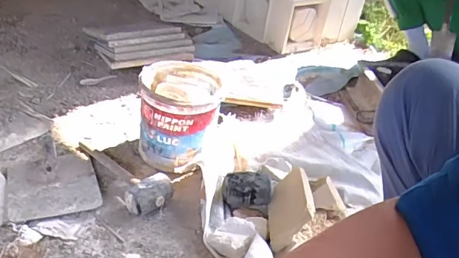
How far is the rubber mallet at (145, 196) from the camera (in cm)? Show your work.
Edge pixels: (125, 205), (172, 183)
Actual size ≈ 10.3 cm
Size in pixels = √((172 - 125)² + (205 - 183)²) = 52 px
Focal length ≈ 420 px
Distance = focal length · actual size / size in pixels = 420 · 10.3 / 52 = 83.2 cm
